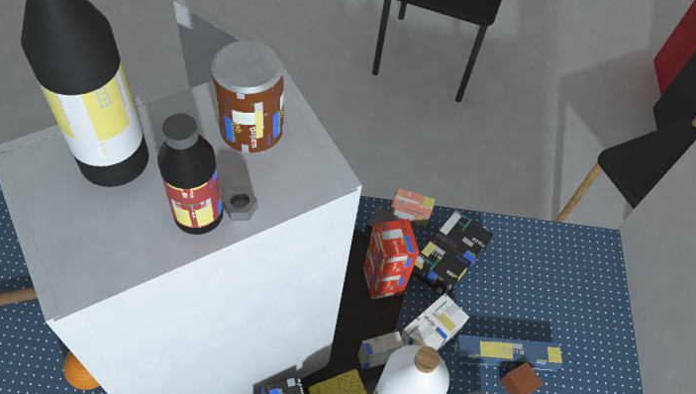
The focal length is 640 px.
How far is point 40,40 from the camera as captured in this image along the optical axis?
0.519 metres

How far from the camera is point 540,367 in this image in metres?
1.275

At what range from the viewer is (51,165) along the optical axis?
69.7 centimetres

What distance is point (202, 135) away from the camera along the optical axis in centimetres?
73.6

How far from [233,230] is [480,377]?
774 millimetres

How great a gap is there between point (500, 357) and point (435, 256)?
0.233 meters

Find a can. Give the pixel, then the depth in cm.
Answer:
[249,95], 64.0 cm

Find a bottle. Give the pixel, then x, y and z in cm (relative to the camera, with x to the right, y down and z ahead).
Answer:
(190, 176), at (-14.3, -1.8, 57.9)

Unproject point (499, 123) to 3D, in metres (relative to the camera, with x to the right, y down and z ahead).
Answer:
(0.639, -0.311, 2.728)

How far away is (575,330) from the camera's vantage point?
1337 mm

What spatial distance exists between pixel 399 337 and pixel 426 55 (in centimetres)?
193.7

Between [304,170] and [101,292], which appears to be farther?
[304,170]

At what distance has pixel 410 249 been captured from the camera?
46.55 inches

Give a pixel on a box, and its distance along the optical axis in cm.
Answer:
(451, 253), 133.2 cm

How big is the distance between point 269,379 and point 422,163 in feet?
5.196

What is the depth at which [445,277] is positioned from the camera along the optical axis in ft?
4.269

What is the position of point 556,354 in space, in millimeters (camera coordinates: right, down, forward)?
(407, 308, 1265)

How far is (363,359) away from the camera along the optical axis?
1222mm

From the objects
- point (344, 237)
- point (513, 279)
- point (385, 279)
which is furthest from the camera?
point (513, 279)
